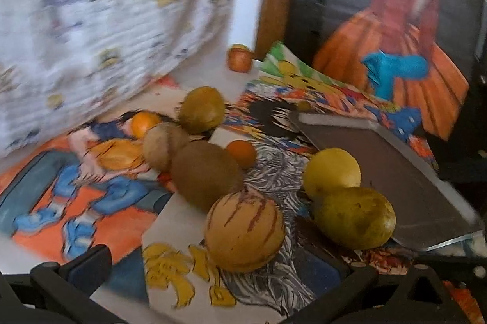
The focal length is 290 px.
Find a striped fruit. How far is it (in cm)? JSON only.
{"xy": [243, 233], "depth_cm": 16.4}
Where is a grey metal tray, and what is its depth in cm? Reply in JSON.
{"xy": [434, 217], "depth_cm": 26.1}
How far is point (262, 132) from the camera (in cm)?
37.7
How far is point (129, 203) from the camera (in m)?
0.227
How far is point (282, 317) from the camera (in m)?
0.154
